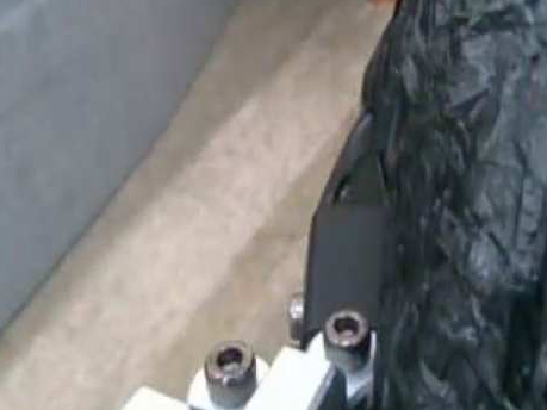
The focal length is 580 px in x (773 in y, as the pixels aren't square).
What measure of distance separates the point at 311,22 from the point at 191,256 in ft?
1.198

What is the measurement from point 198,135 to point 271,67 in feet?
0.429

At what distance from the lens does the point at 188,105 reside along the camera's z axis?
693mm

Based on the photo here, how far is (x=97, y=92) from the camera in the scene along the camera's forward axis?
1.812 feet

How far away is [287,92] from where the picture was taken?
0.696 meters

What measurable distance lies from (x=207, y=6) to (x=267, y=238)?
0.943 ft

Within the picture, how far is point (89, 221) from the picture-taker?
22.53 inches

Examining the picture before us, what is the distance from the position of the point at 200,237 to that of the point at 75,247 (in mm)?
115

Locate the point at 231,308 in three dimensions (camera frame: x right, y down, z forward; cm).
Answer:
(-3.3, 6.4, 50.0)

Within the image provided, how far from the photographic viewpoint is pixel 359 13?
2.649ft

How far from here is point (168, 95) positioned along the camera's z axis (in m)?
0.663

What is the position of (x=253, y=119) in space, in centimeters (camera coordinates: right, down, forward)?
(-2.1, -7.3, 66.7)

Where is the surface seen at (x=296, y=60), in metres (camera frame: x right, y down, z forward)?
(0.030, -0.139, 0.742)

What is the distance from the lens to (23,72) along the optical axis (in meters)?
0.476

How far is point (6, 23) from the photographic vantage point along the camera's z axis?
457 millimetres

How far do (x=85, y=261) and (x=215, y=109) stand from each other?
20.8cm

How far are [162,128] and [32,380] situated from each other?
257 mm

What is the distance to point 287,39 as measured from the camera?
2.537ft
